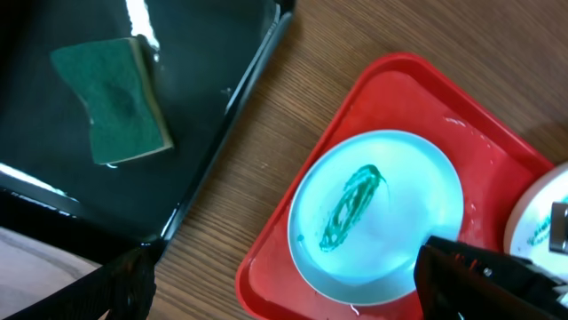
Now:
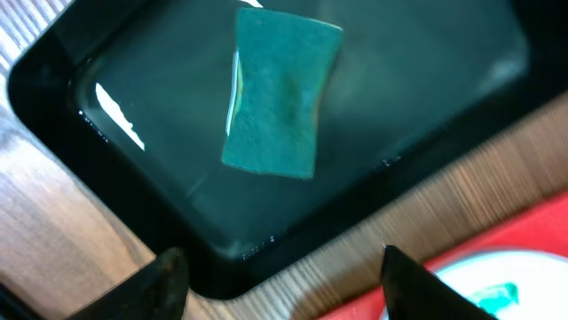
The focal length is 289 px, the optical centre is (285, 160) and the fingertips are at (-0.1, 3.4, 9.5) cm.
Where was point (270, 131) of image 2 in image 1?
[118, 127]
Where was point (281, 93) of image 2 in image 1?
[111, 98]
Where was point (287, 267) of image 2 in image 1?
[188, 223]
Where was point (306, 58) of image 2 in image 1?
[114, 67]
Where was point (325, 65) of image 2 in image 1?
[133, 67]
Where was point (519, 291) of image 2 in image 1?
[376, 167]
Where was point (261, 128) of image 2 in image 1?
[111, 128]
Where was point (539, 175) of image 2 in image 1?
[338, 77]
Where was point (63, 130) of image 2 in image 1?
out of view
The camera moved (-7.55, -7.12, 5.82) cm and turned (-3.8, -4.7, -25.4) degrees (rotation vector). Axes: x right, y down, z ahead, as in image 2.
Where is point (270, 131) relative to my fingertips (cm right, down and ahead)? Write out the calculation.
Same point in image 1: (118, 127)
Lens distortion: small
Corrected for the turn = (118, 127) rotated by (3.8, 4.7, 25.4) degrees = (178, 48)
Disparity in x = 178 - 270 = -92 px
Pixels from centre = 178 - 285 = -107 px
Depth = (focal length × move right - pixels from centre × move ahead) / disparity = (289 × (-7.55) - (-107) × 5.82) / (-92) = (-2181.95 - (-622.74)) / (-92) = -1559.21 / (-92) = 16.9 cm
Right of the camera = (x - centre x) × depth / focal length = (270 - 285) × 16.9 / 289 = -0.9 cm
Down from the camera = (y - centre y) × depth / focal length = (131 - 160) × 16.9 / 289 = -1.7 cm
From the fingertips = (right, down, depth) - fingertips = (-0.9, -1.7, 16.9) - (-0.1, 3.4, 9.5) = (-0.8, -5.1, 7.4) cm
Is that point where the fingertips would close? no
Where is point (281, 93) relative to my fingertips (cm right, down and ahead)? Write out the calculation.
Same point in image 1: (111, 98)
Lens distortion: small
Corrected for the turn = (111, 98) rotated by (3.8, 4.7, 25.4) degrees = (183, 18)
Disparity in x = 183 - 281 = -98 px
Pixels from centre = 183 - 285 = -102 px
Depth = (focal length × move right - pixels from centre × move ahead) / disparity = (289 × (-7.55) - (-102) × 5.82) / (-98) = (-2181.95 - (-593.64)) / (-98) = -1588.31 / (-98) = 16.2 cm
Right of the camera = (x - centre x) × depth / focal length = (281 - 285) × 16.2 / 289 = -0.2 cm
Down from the camera = (y - centre y) × depth / focal length = (93 - 160) × 16.2 / 289 = -3.8 cm
From the fingertips = (right, down, depth) - fingertips = (-0.2, -3.8, 16.2) - (-0.1, 3.4, 9.5) = (-0.1, -7.2, 6.7) cm
Is that point where the fingertips would close? no
